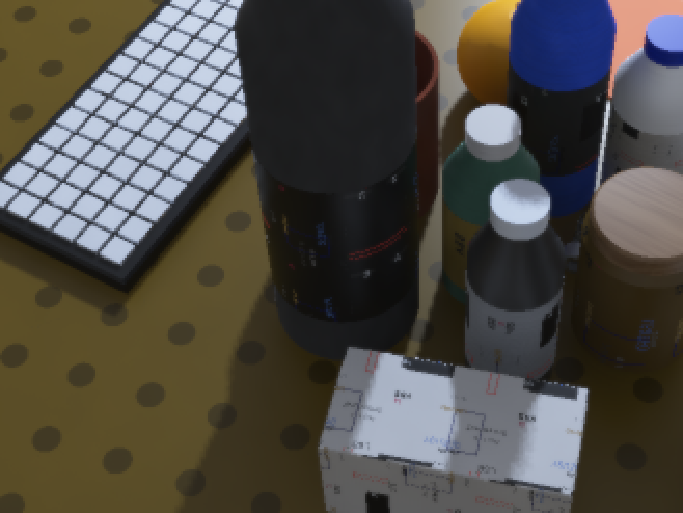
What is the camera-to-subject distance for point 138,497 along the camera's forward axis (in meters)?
0.784

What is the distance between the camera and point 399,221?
29.53 inches

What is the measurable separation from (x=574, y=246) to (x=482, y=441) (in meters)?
0.185

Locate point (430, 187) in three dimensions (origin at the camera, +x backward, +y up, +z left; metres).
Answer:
(-0.884, 0.044, -0.057)

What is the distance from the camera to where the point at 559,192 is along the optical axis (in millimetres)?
869

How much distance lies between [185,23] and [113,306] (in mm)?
237

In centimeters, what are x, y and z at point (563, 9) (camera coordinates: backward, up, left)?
(-76.2, 13.5, -12.2)

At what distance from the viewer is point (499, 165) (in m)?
0.762

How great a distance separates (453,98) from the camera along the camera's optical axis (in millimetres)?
956

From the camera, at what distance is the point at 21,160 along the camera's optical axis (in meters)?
0.924

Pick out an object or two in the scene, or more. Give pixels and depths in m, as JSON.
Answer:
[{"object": "box", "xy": [453, 451], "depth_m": 0.710}]

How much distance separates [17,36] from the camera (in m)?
1.018

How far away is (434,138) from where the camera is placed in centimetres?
85.5
